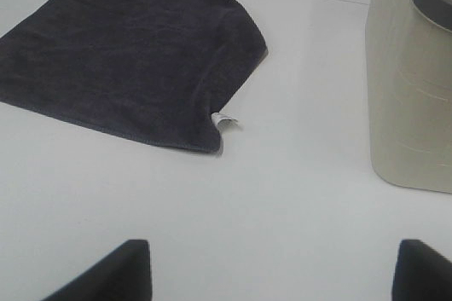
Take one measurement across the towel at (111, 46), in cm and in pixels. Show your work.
Actual span ≈ 31.8 cm
Endpoints: (20, 23), (244, 82)
Span in pixels = sqrt((244 - 20)^2 + (82 - 23)^2) = 232 px
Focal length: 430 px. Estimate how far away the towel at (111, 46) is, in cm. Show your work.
Depth = focal length * actual span / span in pixels = 430 * 31.8 / 232 = 58.9 cm
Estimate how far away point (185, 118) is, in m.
0.487
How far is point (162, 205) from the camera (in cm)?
41.6
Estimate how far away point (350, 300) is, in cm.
37.0
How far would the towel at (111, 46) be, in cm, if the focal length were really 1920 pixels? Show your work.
Depth = focal length * actual span / span in pixels = 1920 * 31.8 / 232 = 263.2 cm
